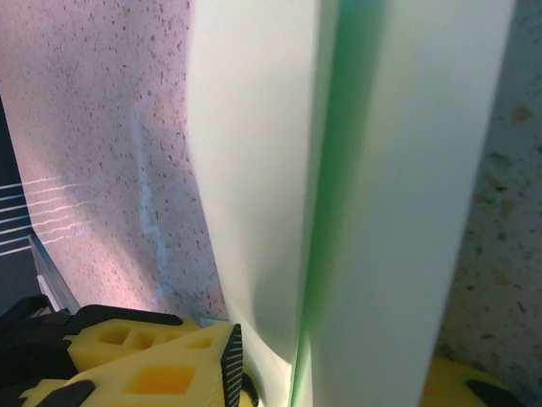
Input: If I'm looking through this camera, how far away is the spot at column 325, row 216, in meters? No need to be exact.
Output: Around 0.08 m.
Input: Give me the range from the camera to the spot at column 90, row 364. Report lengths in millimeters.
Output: Around 121 mm.
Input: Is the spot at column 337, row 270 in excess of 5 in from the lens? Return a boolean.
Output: False
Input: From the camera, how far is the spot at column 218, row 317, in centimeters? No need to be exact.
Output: Around 15 cm.
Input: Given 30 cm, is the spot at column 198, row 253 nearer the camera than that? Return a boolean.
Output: True
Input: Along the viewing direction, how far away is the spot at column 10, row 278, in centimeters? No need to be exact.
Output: Around 63 cm.
